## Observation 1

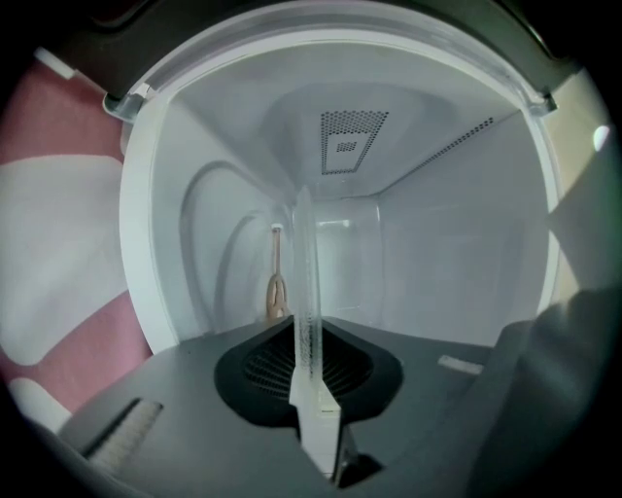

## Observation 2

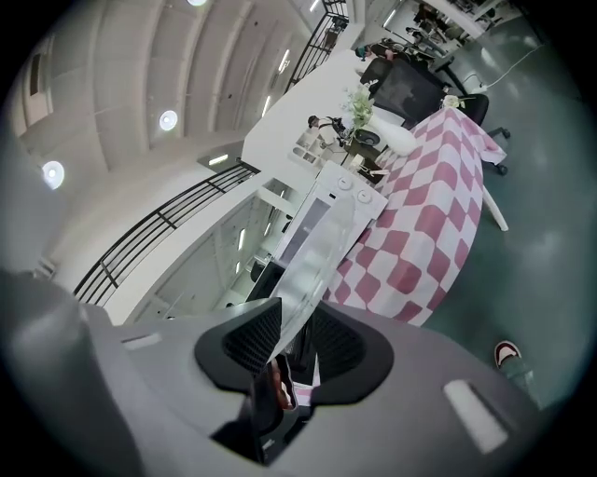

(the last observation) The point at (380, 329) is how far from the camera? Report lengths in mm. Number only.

63

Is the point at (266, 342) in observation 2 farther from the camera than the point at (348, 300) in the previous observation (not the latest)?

no

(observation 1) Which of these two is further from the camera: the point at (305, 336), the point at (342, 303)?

point at (342, 303)

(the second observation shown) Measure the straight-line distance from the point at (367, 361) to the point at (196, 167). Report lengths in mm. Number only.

4078

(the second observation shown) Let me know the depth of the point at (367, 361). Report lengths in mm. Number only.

43

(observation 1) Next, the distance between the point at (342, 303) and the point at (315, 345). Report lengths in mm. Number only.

225

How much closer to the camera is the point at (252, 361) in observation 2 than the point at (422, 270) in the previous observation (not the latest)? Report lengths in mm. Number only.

114

